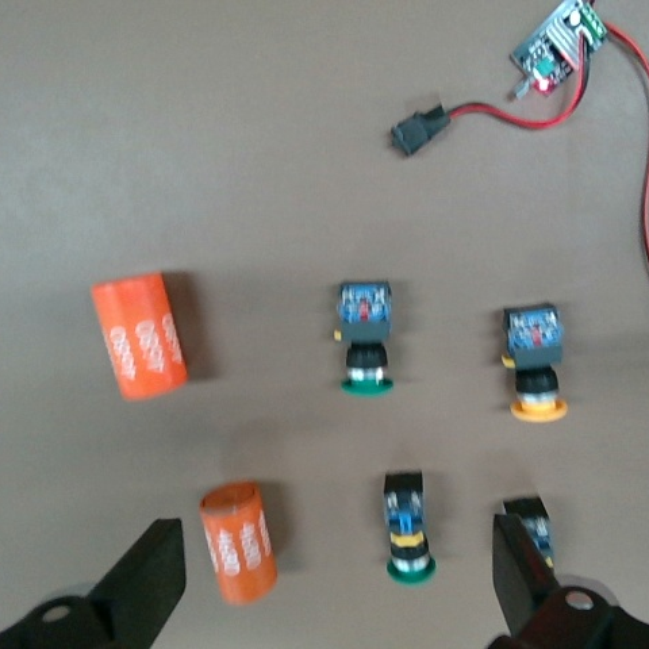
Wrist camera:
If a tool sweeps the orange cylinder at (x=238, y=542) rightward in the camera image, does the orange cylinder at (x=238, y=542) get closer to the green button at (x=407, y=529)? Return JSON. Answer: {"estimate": "yes"}
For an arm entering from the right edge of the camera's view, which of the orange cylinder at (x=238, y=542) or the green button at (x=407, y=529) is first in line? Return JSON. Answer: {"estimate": "the green button"}
